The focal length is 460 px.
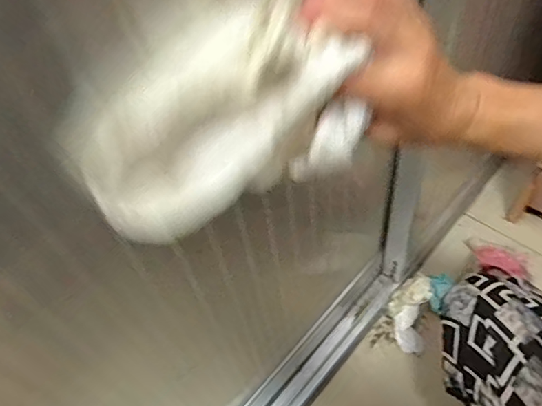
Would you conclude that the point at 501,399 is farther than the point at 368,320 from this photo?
No

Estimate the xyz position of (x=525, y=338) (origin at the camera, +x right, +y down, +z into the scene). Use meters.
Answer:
(0.248, 0.132, 0.438)

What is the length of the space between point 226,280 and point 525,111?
59.7 centimetres

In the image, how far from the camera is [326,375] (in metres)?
0.720

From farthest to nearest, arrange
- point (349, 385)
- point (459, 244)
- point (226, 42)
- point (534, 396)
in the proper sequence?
point (459, 244), point (349, 385), point (534, 396), point (226, 42)

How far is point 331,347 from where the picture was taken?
2.406 feet

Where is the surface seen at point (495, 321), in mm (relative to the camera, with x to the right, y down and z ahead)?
(231, 121, 464)

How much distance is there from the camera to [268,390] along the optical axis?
0.689m

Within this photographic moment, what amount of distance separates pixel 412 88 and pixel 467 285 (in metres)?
0.328

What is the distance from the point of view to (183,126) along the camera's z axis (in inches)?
9.50

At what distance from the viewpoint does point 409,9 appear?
0.272m

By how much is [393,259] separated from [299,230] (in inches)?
7.87

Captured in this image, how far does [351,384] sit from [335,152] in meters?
0.536

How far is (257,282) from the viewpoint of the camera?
0.824 m

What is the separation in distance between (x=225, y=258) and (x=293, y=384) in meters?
0.237

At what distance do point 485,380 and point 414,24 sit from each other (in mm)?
365

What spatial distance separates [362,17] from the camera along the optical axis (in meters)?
0.253

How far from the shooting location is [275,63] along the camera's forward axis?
0.793ft

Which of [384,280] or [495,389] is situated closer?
[495,389]

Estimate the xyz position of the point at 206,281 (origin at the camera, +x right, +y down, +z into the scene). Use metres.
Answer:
(-0.108, 0.132, 0.780)

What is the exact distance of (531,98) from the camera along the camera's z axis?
0.289 meters

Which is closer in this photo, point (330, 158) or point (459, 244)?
point (330, 158)

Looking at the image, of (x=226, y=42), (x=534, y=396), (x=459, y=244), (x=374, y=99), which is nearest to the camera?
(x=226, y=42)
